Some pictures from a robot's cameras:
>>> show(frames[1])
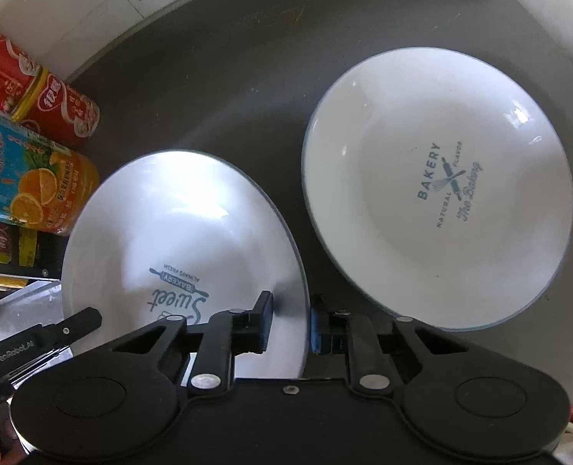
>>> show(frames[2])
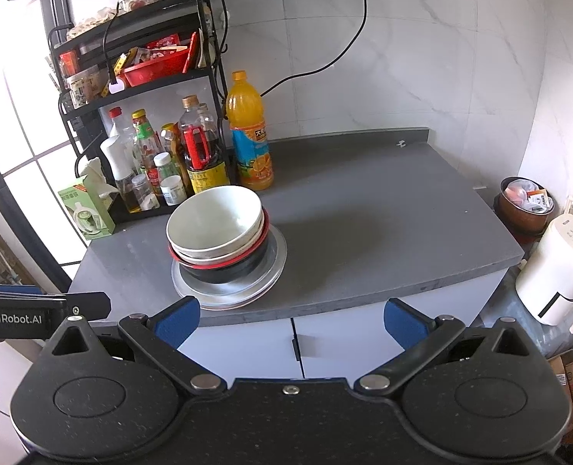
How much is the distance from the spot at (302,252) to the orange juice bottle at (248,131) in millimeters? 289 mm
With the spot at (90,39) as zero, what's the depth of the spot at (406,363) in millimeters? -425 mm
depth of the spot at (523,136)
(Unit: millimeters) 830 mm
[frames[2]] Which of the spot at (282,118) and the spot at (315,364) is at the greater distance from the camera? the spot at (282,118)
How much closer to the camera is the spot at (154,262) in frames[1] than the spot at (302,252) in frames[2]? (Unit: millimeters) 353 mm
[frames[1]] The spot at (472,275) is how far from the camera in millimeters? 146 mm
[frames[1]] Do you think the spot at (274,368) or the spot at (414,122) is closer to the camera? the spot at (274,368)
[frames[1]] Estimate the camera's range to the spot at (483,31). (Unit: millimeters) 172 mm
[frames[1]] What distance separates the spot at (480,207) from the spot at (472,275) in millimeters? 45 mm
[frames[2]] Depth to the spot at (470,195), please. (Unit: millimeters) 603 mm
